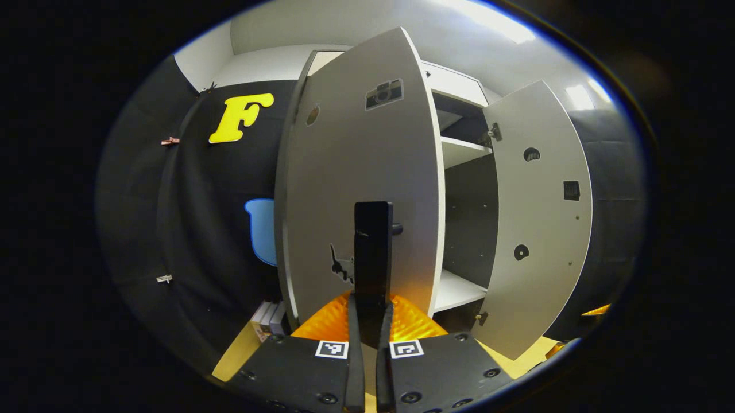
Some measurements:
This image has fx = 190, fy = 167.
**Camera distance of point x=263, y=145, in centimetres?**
20 centimetres

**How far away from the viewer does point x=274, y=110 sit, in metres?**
0.20 metres

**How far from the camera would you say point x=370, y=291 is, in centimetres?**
10 centimetres

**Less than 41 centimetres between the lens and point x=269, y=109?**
yep

